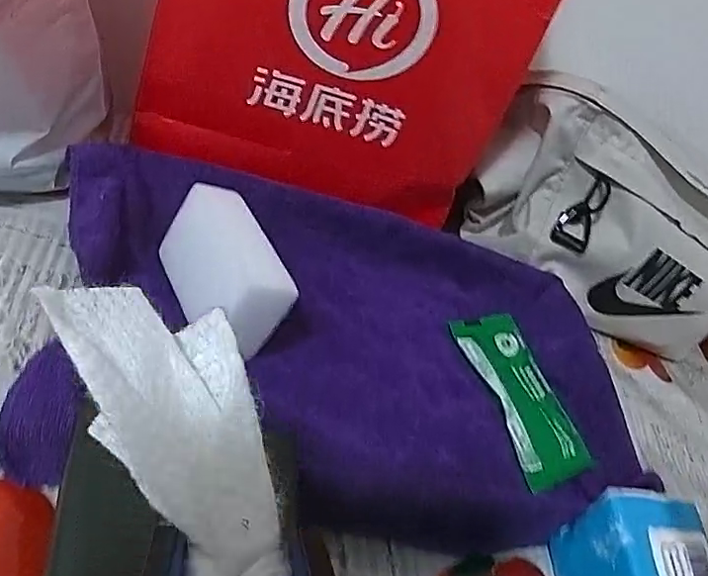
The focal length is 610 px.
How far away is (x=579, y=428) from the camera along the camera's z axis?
1.213 ft

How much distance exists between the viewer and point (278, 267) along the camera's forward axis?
11.34 inches

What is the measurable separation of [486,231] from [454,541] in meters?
0.28

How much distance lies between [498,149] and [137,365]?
15.52 inches

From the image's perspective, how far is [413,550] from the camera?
0.27 m

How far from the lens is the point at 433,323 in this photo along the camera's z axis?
1.309ft

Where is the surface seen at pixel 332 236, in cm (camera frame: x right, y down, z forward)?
(-1.3, -3.4, 39.8)

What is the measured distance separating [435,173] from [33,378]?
294 mm

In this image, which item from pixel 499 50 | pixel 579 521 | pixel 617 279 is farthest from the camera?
pixel 617 279

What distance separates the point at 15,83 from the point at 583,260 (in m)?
0.41

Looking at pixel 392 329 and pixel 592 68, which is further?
pixel 592 68

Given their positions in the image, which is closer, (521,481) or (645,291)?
(521,481)

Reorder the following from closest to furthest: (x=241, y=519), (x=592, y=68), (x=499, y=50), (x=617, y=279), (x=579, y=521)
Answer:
(x=241, y=519) → (x=579, y=521) → (x=499, y=50) → (x=617, y=279) → (x=592, y=68)

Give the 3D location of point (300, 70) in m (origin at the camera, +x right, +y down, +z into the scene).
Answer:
(-0.028, -0.131, 0.350)

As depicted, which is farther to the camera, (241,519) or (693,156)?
(693,156)

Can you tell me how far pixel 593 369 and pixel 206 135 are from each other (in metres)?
0.30

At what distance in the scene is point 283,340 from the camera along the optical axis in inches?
12.78

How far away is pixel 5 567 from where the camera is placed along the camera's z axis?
7.00 inches

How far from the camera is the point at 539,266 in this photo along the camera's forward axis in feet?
1.52

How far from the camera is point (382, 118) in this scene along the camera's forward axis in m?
0.38

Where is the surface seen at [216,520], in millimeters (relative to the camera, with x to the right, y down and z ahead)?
(-26, 45, 109)

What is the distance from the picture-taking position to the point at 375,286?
39.9 centimetres

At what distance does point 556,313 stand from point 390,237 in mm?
137
